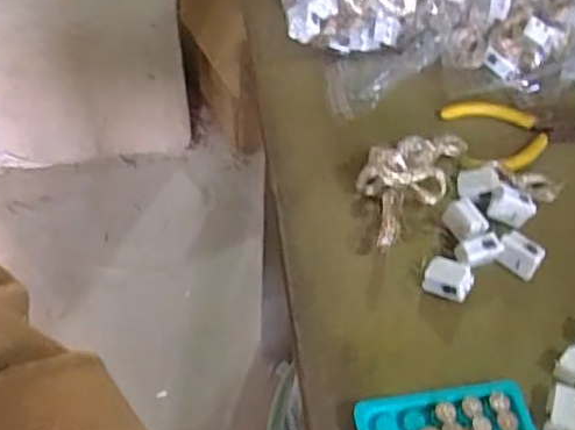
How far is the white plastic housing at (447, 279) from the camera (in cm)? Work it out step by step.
Opposite edges: (424, 271), (472, 286)
Actual size ≈ 3.1 cm
Size in the image = √((472 - 424)² + (286 - 271)²) = 50 px
Focal length ≈ 670 px
Depth = focal length · actual size / size in the image = 670 · 3.1 / 50 = 41.5 cm
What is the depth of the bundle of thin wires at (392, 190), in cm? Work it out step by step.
Opposite edges: (377, 232), (466, 150)
Actual size ≈ 7.9 cm
Size in the image = √((466 - 377)² + (232 - 150)²) = 121 px
Depth = focal length · actual size / size in the image = 670 · 7.9 / 121 = 43.7 cm
